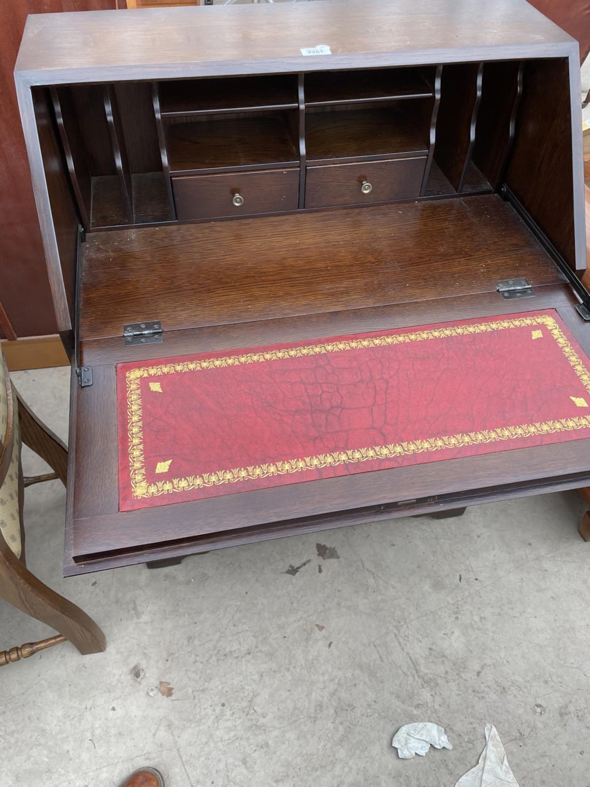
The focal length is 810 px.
Operator: From the wooden chair leg at (41, 439), how far is the bureau interior shelf at (227, 94)? Use meters.
Robot: 0.71 m
Operator: dist the crumpled white tissue at (419, 739) to the small wooden drawer at (235, 193)? Use meters.
Robot: 1.01 m
Operator: How long is the small wooden drawer at (235, 193) from one end to the other? Use meters.
Robot: 0.21 m
